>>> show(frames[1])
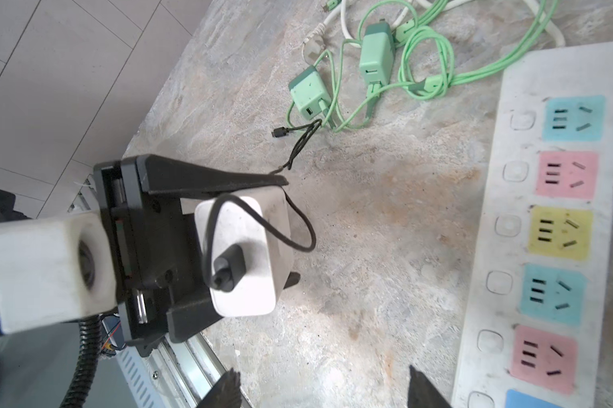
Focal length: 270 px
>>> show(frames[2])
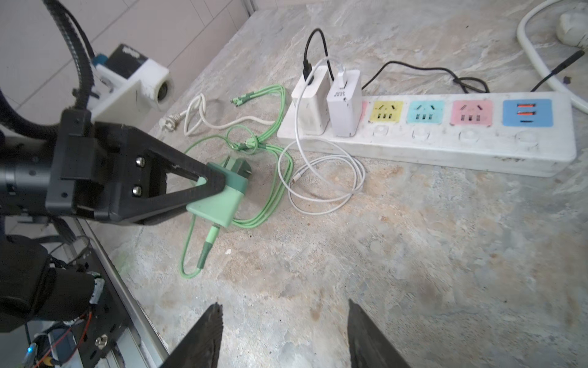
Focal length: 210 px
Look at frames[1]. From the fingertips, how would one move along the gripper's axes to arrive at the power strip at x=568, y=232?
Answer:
Relative to the jaws and in their own frame, the power strip at x=568, y=232 is 178 millimetres to the right, 2 millimetres up and 109 millimetres forward.
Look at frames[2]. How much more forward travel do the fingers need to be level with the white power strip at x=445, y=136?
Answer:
Along where the gripper points, the separation between its tips and the white power strip at x=445, y=136 is 161 millimetres.
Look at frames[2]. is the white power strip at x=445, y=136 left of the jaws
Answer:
No
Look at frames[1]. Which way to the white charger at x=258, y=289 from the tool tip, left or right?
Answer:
Relative to the end effector, the white charger at x=258, y=289 falls on the left.
